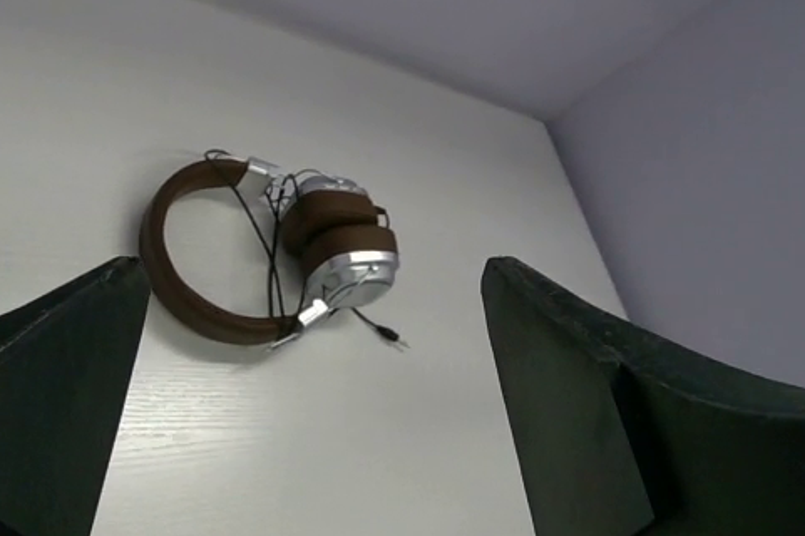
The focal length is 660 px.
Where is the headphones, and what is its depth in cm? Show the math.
Position in the image: (330, 230)
Opposite edges: (141, 228), (393, 284)
Size in pixels = sqrt((393 - 141)**2 + (284 - 228)**2) = 258 px
Real size ~ 19.2 cm
Distance = focal length * real size / size in pixels = 660 * 19.2 / 258 = 49.1 cm
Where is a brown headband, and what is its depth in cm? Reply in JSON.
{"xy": [223, 325], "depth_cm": 44.6}
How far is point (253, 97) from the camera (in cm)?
61.8
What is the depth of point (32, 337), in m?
0.10
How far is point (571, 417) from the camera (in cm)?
9.5
